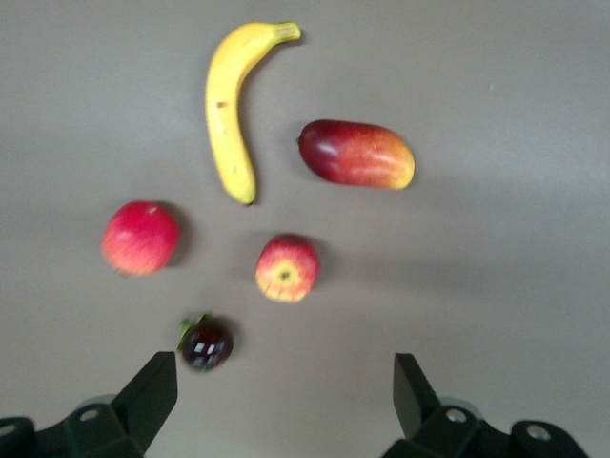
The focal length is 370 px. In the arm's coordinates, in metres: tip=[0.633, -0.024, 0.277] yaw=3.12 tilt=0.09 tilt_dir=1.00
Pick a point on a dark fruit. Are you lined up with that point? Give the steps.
Dark fruit: at (206, 343)
Where the gripper would land: (308, 258)
Error right in the picture ≈ -0.118 m
Error up in the picture ≈ -0.103 m
Picture right, in the arm's axes = (cos(yaw), sin(yaw)) = (cos(3.12), sin(3.12)) = (-1.000, 0.022)
Picture up, in the arm's axes = (-sin(yaw), cos(yaw)) = (-0.022, -1.000)
Move = error right · picture right + error up · picture up = -0.118 · (-1.000, 0.022) + (-0.103) · (-0.022, -1.000) = (0.120, 0.100) m
Goal = tip + move = (0.633, -0.024) + (0.120, 0.100) = (0.753, 0.076) m
Distance to move = √(0.120² + 0.100²) = 0.156 m
Lined up (within 0.02 m)? 0.156 ≥ 0.02, so no
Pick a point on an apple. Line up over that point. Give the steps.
Apple: at (289, 262)
Where the gripper would land: (308, 258)
Error right in the picture ≈ -0.019 m
Error up in the picture ≈ -0.003 m
Picture right, in the arm's axes = (cos(yaw), sin(yaw)) = (cos(3.12), sin(3.12)) = (-1.000, 0.022)
Picture up, in the arm's axes = (-sin(yaw), cos(yaw)) = (-0.022, -1.000)
Move = error right · picture right + error up · picture up = -0.019 · (-1.000, 0.022) + (-0.003) · (-0.022, -1.000) = (0.019, 0.003) m
Goal = tip + move = (0.633, -0.024) + (0.019, 0.003) = (0.652, -0.021) m
Distance to move = √(0.019² + 0.003²) = 0.019 m
Lined up to begin with (within 0.02 m)? 0.019 < 0.02, so yes
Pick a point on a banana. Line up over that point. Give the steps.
Banana: at (249, 43)
Where the gripper would land: (308, 258)
Error right in the picture ≈ -0.056 m
Error up in the picture ≈ 0.216 m
Picture right, in the arm's axes = (cos(yaw), sin(yaw)) = (cos(3.12), sin(3.12)) = (-1.000, 0.022)
Picture up, in the arm's axes = (-sin(yaw), cos(yaw)) = (-0.022, -1.000)
Move = error right · picture right + error up · picture up = -0.056 · (-1.000, 0.022) + 0.216 · (-0.022, -1.000) = (0.051, -0.217) m
Goal = tip + move = (0.633, -0.024) + (0.051, -0.217) = (0.684, -0.241) m
Distance to move = √(0.051² + (-0.217)²) = 0.223 m
Lined up to begin with (within 0.02 m)? 0.223 ≥ 0.02, so no
